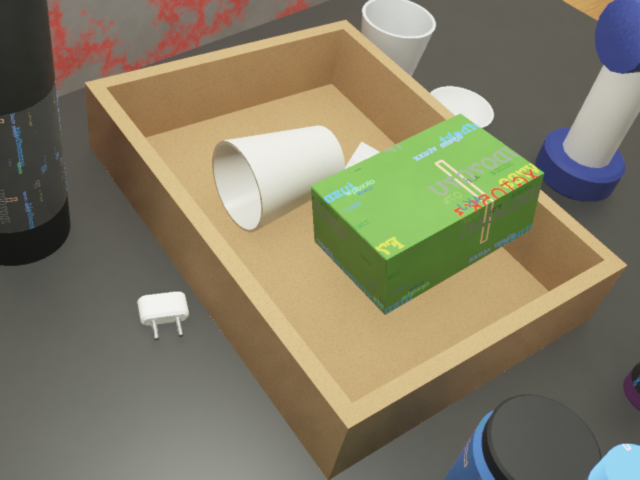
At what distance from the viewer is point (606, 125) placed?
74.9 cm

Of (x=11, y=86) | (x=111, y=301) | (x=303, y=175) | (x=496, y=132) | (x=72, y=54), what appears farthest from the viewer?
(x=72, y=54)

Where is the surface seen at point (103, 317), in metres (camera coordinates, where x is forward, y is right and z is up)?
(0.601, -0.173, -0.062)

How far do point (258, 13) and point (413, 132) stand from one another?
61.0 cm

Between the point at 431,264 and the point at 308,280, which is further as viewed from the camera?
the point at 308,280

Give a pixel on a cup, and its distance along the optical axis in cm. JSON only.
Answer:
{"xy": [274, 173], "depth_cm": 63.8}

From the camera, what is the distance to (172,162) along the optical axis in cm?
73.3

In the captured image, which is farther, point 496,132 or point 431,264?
point 496,132

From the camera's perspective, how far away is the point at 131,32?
1110 millimetres

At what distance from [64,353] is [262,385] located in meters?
0.15

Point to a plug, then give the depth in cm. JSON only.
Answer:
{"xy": [163, 311], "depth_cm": 59.8}

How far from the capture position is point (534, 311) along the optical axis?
58.1cm

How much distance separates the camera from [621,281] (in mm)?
728

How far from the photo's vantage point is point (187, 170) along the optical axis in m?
0.73

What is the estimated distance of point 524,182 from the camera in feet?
1.95

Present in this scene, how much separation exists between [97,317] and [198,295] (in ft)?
0.27

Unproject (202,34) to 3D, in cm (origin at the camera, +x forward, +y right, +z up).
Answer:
(121.9, -19.0, 33.2)

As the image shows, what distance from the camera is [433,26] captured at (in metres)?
0.82

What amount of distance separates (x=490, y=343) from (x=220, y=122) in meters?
0.38
